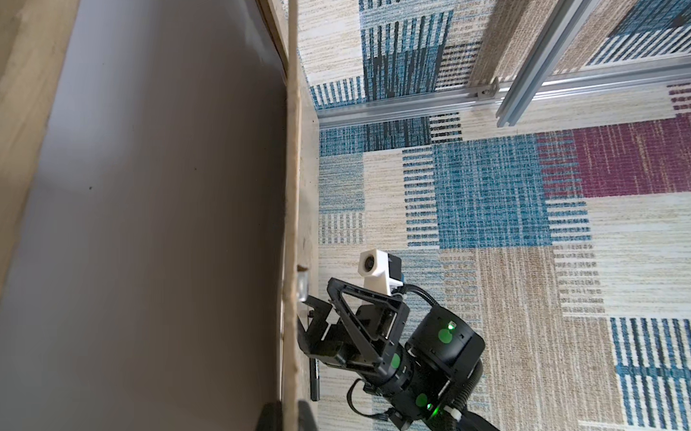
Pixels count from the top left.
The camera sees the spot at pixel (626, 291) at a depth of 65.5cm.
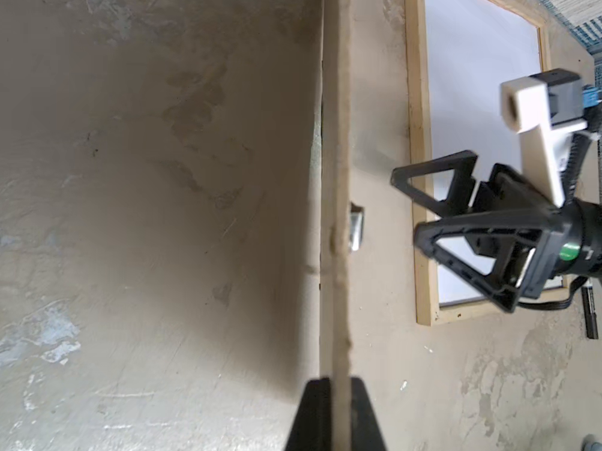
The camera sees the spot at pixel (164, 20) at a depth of 31.6cm.
